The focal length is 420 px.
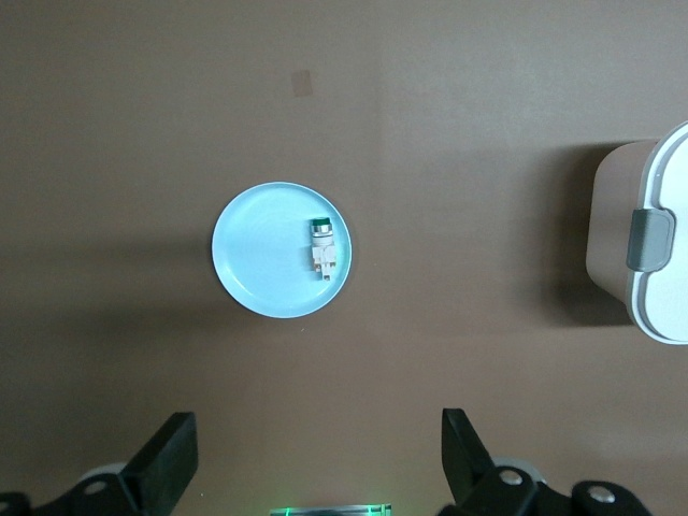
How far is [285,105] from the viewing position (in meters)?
0.528

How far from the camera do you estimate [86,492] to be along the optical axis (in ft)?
0.329

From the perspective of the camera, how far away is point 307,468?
0.656 m

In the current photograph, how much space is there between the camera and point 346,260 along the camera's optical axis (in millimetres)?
563

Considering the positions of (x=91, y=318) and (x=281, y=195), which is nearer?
(x=281, y=195)

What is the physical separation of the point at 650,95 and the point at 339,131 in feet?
1.322

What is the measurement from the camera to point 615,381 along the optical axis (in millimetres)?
624

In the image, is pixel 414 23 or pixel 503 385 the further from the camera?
pixel 503 385

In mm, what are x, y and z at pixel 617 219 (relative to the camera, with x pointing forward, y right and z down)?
(474, 310, -49)

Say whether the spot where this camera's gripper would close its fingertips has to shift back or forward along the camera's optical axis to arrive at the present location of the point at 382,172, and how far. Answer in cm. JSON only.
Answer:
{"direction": "forward", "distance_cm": 38.5}

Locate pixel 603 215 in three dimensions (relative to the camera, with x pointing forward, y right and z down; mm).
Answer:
(517, 320, -59)

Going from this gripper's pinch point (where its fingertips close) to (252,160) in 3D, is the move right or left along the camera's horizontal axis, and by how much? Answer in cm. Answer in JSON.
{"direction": "left", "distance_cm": 11.4}

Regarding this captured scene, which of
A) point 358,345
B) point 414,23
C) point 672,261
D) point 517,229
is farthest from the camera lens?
point 358,345

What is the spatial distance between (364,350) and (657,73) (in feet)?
1.731

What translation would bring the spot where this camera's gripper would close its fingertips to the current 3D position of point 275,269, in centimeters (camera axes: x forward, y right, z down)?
(41.1, -8.9, -5.3)

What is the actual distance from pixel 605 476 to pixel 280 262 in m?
0.621

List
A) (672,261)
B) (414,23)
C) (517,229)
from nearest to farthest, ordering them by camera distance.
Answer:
(672,261)
(414,23)
(517,229)

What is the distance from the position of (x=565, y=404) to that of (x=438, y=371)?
20.8 cm

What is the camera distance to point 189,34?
0.507 metres

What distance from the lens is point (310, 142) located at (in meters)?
0.539

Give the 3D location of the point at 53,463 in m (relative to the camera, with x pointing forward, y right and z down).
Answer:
(0.648, -0.462, 0.316)

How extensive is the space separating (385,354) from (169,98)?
452mm

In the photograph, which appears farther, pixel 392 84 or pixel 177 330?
pixel 177 330

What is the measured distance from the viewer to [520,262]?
1.906 feet

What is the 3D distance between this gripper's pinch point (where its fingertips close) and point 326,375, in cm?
46.6

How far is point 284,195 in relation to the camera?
1.809 ft

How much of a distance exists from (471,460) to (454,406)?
1.832 ft
